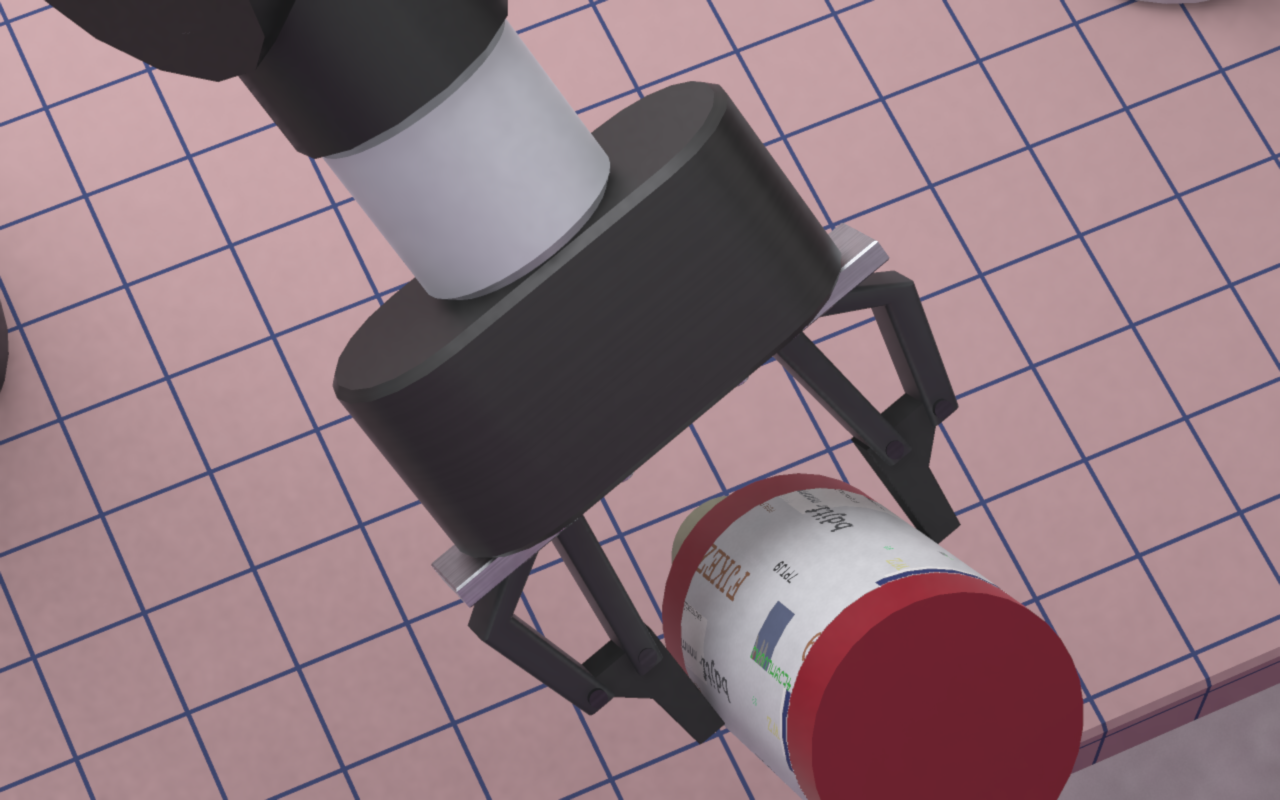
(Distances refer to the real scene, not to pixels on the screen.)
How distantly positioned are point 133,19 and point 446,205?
7.8cm

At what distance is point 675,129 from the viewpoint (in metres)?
0.843

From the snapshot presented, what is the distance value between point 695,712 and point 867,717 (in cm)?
7.1

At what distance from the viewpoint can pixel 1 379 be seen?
1092mm

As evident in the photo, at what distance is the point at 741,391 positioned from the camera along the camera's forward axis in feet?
3.624

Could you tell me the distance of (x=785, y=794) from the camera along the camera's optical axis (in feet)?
3.443

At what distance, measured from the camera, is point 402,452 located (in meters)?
0.838

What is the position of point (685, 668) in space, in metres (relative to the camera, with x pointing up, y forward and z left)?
(-0.064, 0.905, -0.011)

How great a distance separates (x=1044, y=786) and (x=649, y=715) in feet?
0.762

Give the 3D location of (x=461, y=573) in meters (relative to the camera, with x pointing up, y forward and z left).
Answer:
(-0.040, 0.858, 0.041)

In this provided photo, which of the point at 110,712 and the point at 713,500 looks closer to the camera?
the point at 713,500

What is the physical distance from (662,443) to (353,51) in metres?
0.116

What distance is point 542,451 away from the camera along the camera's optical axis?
0.835 metres

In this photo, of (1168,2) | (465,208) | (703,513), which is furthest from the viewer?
(1168,2)

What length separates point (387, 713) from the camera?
1057 millimetres

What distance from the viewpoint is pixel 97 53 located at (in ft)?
3.775

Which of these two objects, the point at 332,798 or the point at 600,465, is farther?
the point at 332,798

